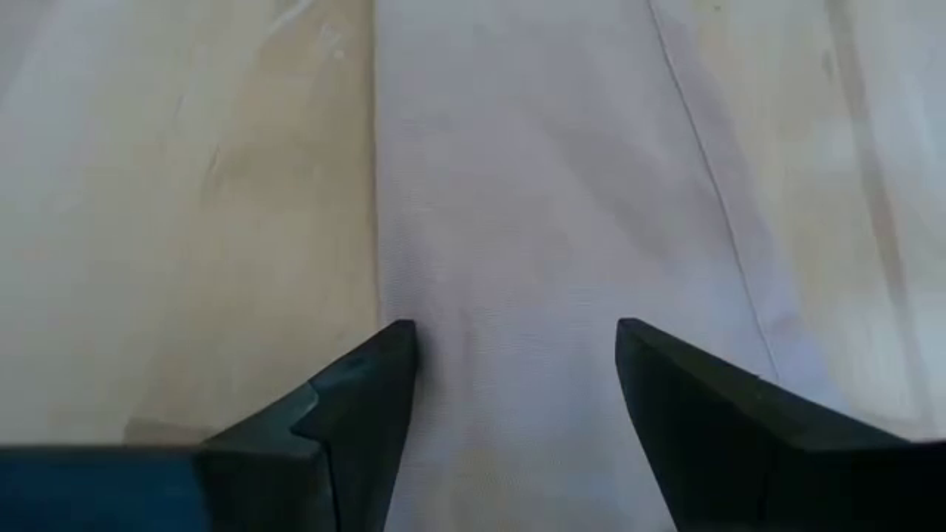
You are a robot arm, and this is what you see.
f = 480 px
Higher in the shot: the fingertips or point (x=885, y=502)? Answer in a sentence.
The fingertips are higher in the shot.

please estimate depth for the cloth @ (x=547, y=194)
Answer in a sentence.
The depth is 0.132 meters.

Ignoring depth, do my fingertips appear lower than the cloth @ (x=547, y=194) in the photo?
Yes.

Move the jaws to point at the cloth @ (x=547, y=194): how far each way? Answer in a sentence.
That's 0.010 meters right and 0.028 meters up.

